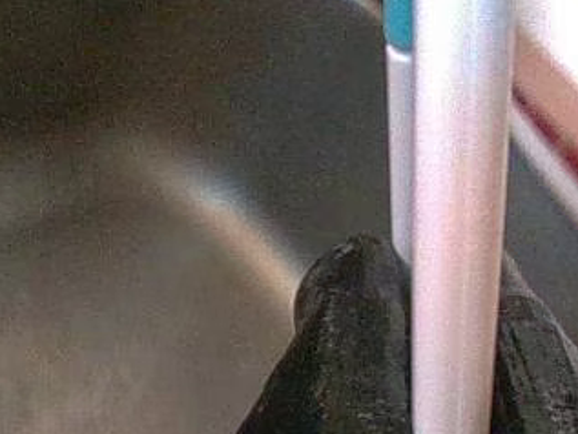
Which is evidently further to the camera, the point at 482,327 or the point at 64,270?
the point at 64,270

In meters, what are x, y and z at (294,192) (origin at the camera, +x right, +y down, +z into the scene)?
(0.003, -0.012, 0.364)

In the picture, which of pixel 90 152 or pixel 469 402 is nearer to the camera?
pixel 469 402

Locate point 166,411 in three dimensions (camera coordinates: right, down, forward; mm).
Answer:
(-51, 82, 314)

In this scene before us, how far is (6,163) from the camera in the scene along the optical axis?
1.081 ft

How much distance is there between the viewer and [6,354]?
0.975ft

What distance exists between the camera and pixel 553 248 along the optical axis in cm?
29.2

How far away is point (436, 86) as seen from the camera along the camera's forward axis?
6.3 cm

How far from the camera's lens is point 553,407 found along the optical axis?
0.06 metres

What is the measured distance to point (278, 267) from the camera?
1.230 feet

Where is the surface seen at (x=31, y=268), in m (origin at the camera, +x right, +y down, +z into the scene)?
(-0.110, 0.022, 0.324)

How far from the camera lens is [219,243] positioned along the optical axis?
37.7 centimetres

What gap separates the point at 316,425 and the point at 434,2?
37 millimetres

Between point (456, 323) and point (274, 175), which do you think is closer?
point (456, 323)

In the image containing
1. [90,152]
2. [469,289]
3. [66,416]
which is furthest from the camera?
[90,152]

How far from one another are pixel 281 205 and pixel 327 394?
1.009 ft

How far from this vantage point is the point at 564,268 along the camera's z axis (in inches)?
11.46

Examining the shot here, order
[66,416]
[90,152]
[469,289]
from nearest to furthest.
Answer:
[469,289] → [66,416] → [90,152]

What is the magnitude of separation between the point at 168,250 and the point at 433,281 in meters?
0.31

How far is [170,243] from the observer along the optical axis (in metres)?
0.37

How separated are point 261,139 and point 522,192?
5.13 inches
